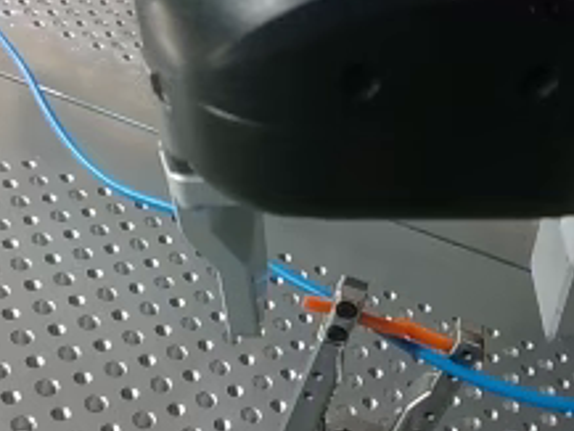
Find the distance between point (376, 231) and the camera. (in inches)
Around 18.4 inches

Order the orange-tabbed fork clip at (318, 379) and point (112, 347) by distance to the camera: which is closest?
The orange-tabbed fork clip at (318, 379)

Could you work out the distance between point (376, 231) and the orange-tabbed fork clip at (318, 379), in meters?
Around 0.300 meters

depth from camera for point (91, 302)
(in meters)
Around 0.364 meters

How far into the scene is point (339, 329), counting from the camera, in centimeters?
Around 16.4 centimeters

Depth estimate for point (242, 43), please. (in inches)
Around 3.0 inches

